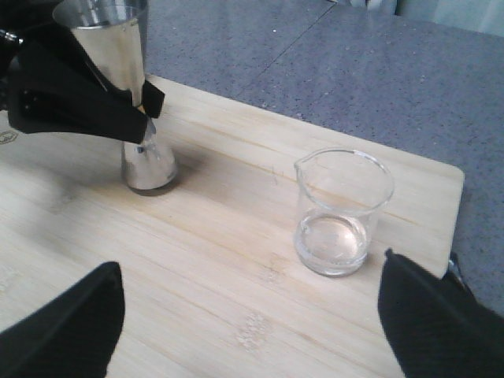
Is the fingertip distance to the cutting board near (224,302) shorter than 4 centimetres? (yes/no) No
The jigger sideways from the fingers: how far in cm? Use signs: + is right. -6.8
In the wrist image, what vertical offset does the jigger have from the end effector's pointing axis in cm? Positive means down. -7.4
